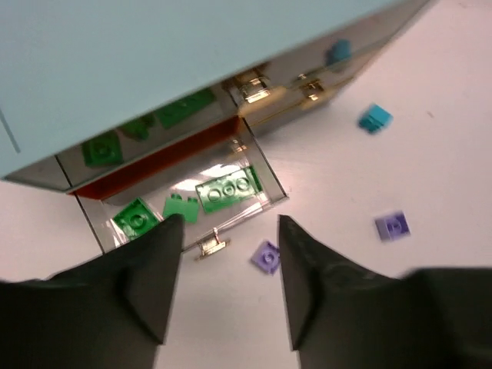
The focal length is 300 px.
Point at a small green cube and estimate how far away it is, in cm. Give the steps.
Location: (135, 219)
Edges: (122, 231), (148, 210)
Apparent span = sqrt((148 - 122)^2 + (231 - 210)^2) = 33 px
Real span ≈ 3.2 cm
Distance from the camera = focal length * real span / apparent span = 300 * 3.2 / 33 = 29.1 cm
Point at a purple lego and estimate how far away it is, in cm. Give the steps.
Location: (392, 226)
Edges: (378, 231), (406, 222)
Apparent span = sqrt((406 - 378)^2 + (231 - 222)^2) = 29 px
Real span ≈ 4.0 cm
Distance from the camera = focal length * real span / apparent span = 300 * 4.0 / 29 = 41.4 cm
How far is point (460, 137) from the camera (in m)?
0.460
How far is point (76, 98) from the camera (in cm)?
17.0
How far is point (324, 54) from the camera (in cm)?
23.1
